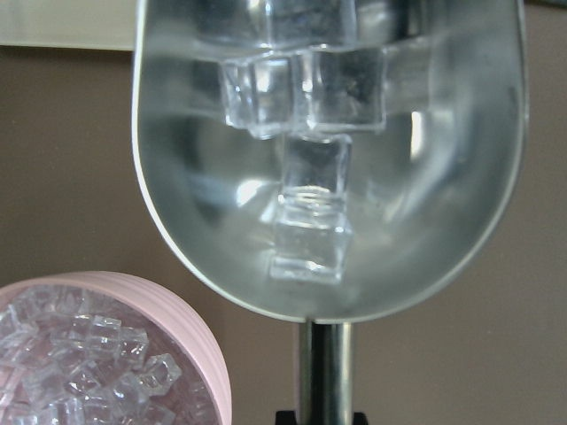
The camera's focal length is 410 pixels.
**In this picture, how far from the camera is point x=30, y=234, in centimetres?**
Somewhere near 34.7 centimetres.

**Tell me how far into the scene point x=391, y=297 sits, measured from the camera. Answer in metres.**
I'd say 0.128 metres.

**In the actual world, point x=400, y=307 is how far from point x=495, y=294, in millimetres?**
Close to 211 millimetres.

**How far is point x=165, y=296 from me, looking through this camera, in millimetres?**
The camera is 272 millimetres from point x=165, y=296.

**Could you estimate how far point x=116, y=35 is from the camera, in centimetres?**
Looks like 30.4 centimetres.

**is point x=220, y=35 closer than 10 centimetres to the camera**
No.

